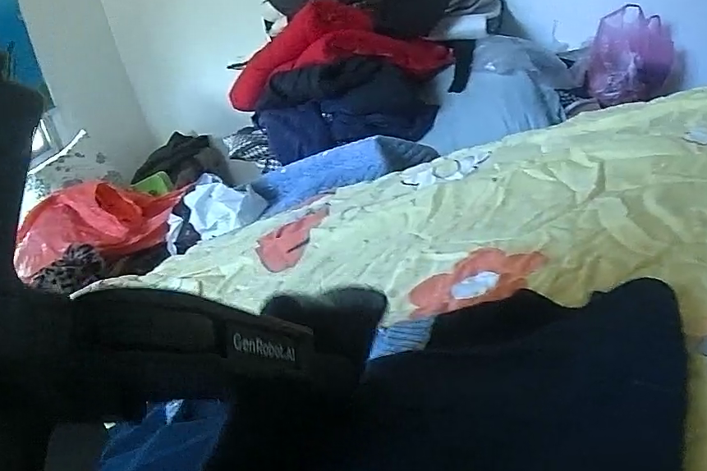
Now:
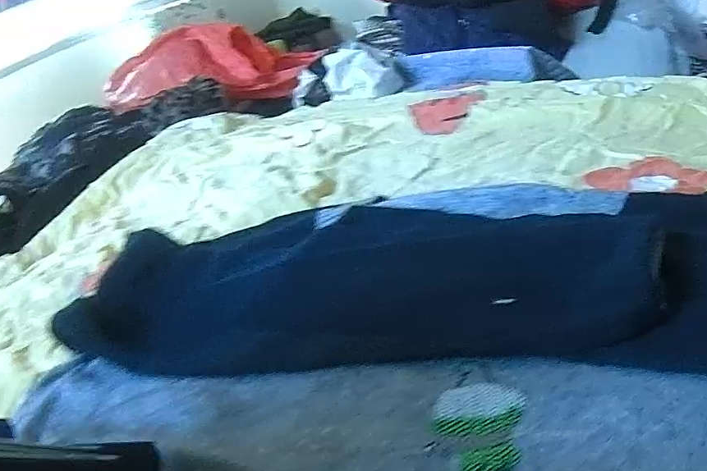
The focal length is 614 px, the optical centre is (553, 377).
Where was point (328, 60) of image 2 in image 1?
[189, 199]
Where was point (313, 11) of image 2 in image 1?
[189, 132]
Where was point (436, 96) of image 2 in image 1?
[284, 221]
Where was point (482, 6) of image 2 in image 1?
[340, 94]
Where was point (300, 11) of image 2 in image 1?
[177, 135]
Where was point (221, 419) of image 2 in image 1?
out of view
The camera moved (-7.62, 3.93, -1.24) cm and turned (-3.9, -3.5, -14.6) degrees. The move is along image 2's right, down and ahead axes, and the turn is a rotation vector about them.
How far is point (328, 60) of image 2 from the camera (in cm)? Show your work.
Match in image 1: (189, 199)
Lens distortion: too large to triangulate
Estimated depth ≈ 87.5 cm
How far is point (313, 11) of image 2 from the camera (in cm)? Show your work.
Match in image 1: (189, 132)
Lens distortion: too large to triangulate
Estimated depth ≈ 238.4 cm
